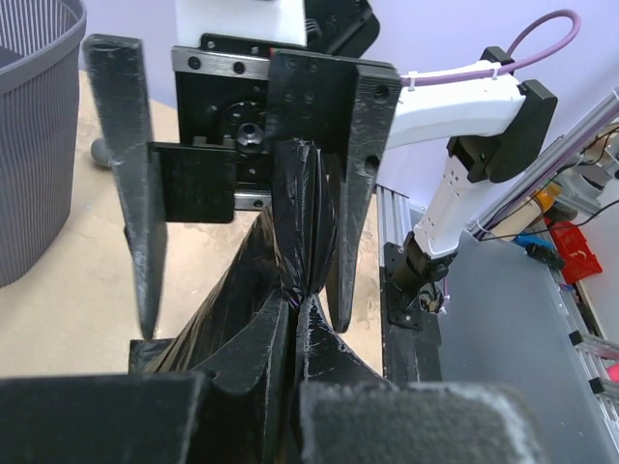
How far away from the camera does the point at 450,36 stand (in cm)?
68.7

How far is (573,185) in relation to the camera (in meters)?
1.348

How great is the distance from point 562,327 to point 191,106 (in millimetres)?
1001

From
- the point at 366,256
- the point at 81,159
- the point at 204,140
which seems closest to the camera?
the point at 204,140

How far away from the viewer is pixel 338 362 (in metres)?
0.079

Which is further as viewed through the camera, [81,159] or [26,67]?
[81,159]

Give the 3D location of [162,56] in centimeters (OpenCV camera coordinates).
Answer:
(-31.4, -36.7, 76.7)

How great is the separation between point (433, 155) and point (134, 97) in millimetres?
817

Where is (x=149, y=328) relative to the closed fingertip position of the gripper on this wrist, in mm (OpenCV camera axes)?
(-64, 16, 13)

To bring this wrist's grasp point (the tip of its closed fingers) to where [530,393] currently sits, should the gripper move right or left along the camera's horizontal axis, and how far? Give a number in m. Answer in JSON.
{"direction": "right", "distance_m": 0.027}

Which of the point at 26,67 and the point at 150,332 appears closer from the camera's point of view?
the point at 150,332

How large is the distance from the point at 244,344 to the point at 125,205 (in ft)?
0.338

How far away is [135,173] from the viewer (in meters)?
0.161

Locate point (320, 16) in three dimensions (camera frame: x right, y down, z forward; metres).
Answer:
(0.003, -0.131, 0.225)

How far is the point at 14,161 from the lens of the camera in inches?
13.60

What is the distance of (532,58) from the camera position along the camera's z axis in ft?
1.137

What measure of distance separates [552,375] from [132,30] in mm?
1101

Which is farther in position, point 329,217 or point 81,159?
point 81,159

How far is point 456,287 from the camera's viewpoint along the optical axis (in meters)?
0.819

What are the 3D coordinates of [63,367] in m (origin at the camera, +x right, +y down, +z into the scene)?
(-0.293, 0.154, 0.432)

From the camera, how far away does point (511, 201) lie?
0.923 metres

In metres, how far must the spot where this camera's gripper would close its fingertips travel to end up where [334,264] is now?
0.035

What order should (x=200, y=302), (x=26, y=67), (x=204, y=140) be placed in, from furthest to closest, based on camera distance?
(x=200, y=302) > (x=26, y=67) > (x=204, y=140)

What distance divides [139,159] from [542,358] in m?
0.885

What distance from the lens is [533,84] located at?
0.375 metres

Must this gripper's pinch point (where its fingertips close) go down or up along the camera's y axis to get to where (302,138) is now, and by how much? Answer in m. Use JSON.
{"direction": "up", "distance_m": 0.073}

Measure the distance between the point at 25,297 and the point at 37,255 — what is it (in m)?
0.055
